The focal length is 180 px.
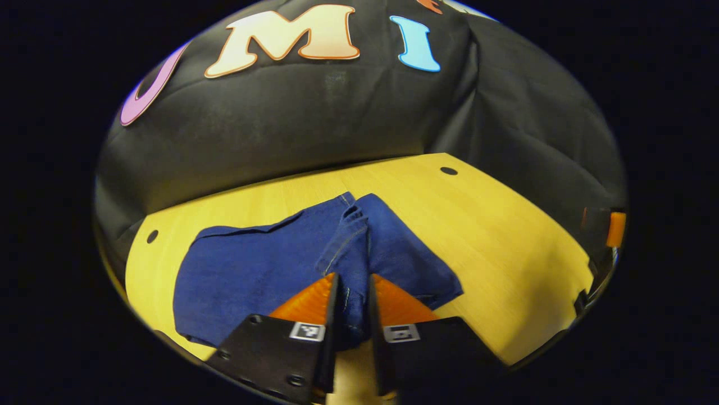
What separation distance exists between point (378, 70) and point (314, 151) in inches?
10.96

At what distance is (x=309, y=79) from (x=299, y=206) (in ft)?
0.994

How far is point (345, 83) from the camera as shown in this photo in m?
0.308

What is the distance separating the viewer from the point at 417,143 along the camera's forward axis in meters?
0.449

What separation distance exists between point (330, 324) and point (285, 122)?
0.395m

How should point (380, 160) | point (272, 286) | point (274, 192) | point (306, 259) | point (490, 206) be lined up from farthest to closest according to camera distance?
point (380, 160)
point (274, 192)
point (490, 206)
point (306, 259)
point (272, 286)

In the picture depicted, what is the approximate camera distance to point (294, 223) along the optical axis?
245 millimetres

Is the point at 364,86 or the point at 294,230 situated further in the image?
the point at 364,86

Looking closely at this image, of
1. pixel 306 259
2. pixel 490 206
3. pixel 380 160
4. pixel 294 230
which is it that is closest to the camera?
pixel 306 259

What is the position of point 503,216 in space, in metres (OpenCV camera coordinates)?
(0.285, 0.025, 0.272)

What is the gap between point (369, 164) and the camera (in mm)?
459

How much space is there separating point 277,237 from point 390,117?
39.5 cm

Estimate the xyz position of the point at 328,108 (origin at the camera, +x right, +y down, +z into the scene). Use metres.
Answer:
(-0.068, -0.241, 0.338)

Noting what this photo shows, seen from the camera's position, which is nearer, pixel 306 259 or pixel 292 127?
pixel 306 259

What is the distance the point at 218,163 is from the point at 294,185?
0.202m

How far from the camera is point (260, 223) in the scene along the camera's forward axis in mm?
285

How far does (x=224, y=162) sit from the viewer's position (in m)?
0.317

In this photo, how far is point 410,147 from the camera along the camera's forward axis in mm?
456

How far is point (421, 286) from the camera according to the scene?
0.155m

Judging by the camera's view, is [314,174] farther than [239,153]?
Yes

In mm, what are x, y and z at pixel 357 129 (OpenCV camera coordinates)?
(-5, -211, 400)

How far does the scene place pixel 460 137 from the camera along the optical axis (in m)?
0.402

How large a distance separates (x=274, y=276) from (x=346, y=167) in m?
0.351
